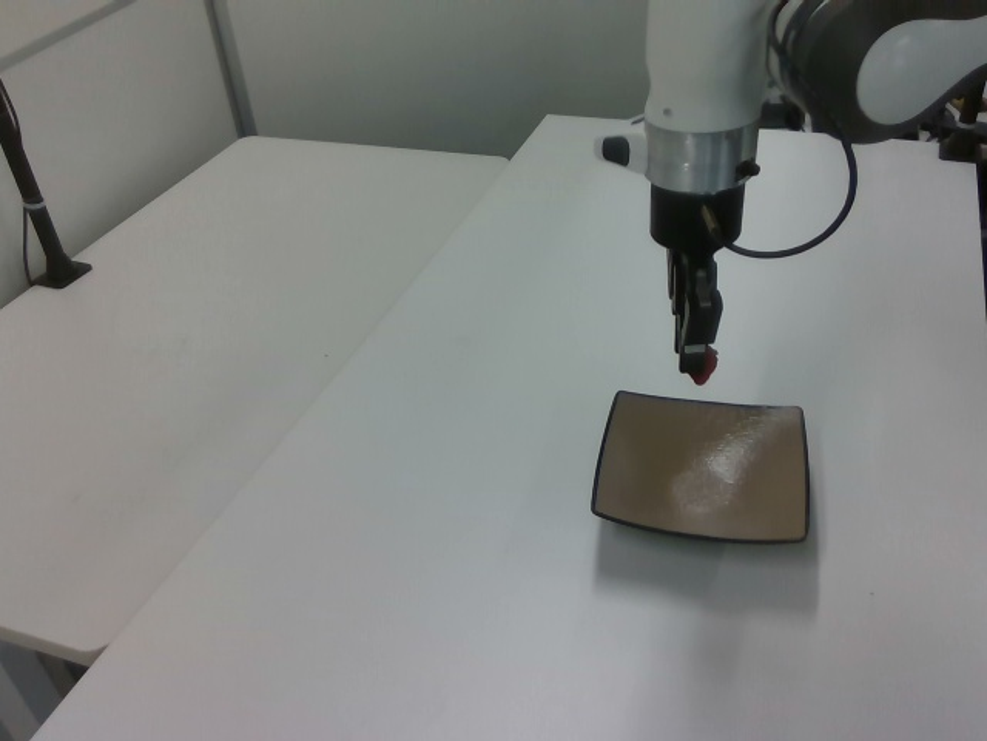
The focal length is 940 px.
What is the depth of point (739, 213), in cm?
76.0
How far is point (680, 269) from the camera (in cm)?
79.4
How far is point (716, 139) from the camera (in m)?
0.703
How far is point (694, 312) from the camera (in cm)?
76.2
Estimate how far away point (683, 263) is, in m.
0.791
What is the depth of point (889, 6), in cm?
59.9
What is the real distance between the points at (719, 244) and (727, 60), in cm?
15.0
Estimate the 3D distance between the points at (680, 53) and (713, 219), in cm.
13.6
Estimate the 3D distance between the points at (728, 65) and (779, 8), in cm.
6.1
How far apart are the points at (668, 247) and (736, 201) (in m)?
0.064
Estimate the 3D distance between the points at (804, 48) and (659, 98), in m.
0.114
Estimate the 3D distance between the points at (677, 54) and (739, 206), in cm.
14.0
